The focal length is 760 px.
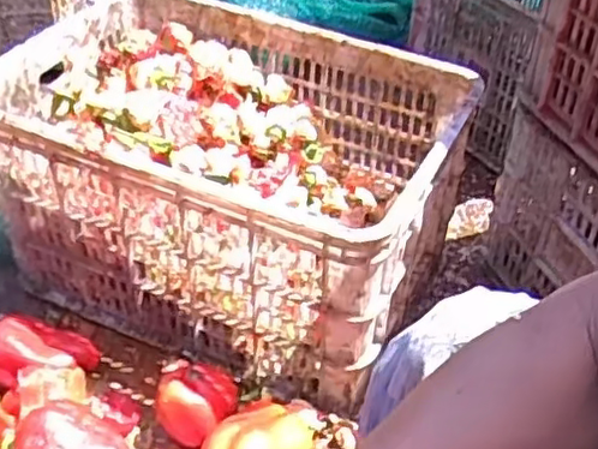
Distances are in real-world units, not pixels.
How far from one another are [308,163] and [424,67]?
0.201 metres

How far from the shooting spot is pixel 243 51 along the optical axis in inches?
41.27

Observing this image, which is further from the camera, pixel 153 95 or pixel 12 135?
pixel 153 95

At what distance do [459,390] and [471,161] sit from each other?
97.8 centimetres

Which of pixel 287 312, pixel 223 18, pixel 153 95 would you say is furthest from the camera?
pixel 223 18

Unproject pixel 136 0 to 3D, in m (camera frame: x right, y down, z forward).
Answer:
(-0.226, -0.313, 1.071)

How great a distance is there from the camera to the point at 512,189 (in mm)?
973

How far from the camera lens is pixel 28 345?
0.888 m

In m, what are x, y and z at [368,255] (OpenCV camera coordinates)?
(0.065, 0.029, 0.710)

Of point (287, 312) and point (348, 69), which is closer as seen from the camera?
point (287, 312)

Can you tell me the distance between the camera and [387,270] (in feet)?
2.560

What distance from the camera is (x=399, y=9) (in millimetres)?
1561

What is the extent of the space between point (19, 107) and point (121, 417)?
0.388m

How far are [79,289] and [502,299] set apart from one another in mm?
686

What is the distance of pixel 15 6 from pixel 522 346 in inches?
50.33

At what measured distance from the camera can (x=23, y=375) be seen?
31.61 inches

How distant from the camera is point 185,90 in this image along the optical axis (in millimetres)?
973

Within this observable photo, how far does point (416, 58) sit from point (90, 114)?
41.2cm

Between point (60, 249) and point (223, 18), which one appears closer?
point (60, 249)

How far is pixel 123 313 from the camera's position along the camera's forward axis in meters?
0.983

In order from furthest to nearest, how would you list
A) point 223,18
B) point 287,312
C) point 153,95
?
point 223,18, point 153,95, point 287,312

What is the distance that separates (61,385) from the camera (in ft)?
2.663

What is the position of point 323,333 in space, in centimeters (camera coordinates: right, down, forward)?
(2.7, 11.7, 81.5)
